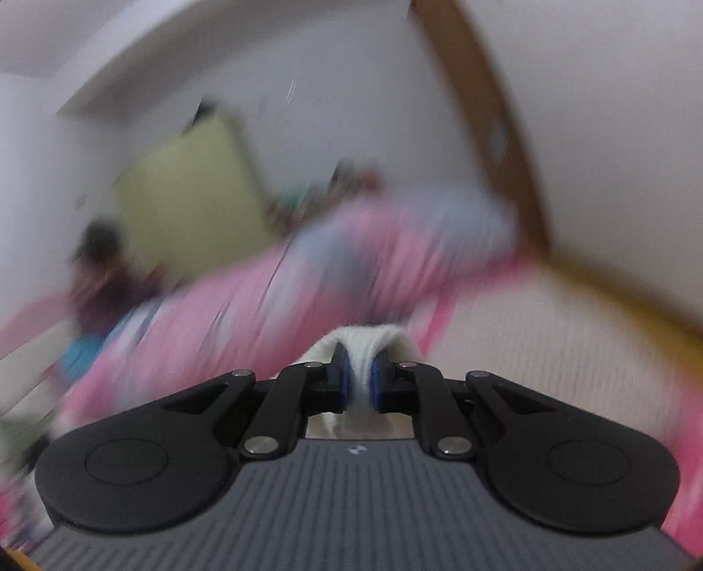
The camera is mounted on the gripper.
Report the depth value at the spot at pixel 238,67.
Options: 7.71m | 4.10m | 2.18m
2.18m
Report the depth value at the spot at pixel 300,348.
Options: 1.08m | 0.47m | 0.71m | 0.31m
0.71m
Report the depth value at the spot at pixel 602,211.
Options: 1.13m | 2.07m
1.13m
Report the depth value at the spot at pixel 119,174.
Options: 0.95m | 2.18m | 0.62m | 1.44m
2.18m
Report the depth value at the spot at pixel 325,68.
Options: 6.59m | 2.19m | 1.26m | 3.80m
2.19m
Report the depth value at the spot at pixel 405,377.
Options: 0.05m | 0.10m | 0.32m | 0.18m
0.10m
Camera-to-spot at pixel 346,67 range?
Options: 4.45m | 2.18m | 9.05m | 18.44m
2.18m
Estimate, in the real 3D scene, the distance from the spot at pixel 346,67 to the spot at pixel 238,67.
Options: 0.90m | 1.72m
0.90m
